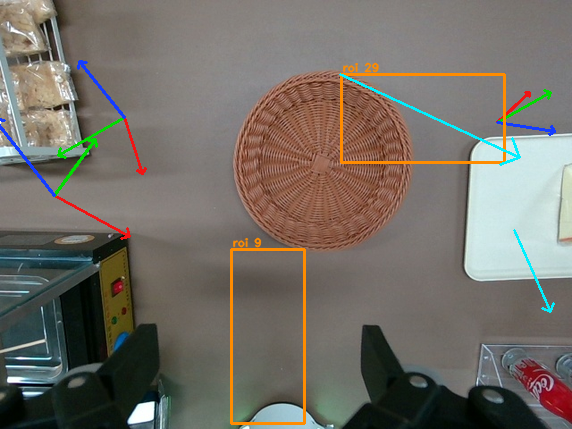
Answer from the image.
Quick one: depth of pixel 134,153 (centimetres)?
62.9
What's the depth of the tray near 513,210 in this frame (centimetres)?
63.3
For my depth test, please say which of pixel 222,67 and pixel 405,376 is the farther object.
pixel 222,67
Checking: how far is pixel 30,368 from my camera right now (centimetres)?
60.5
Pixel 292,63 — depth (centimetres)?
59.3
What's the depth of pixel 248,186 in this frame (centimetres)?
59.6
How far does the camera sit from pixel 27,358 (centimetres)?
60.4
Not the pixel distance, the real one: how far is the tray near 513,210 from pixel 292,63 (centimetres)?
47.9
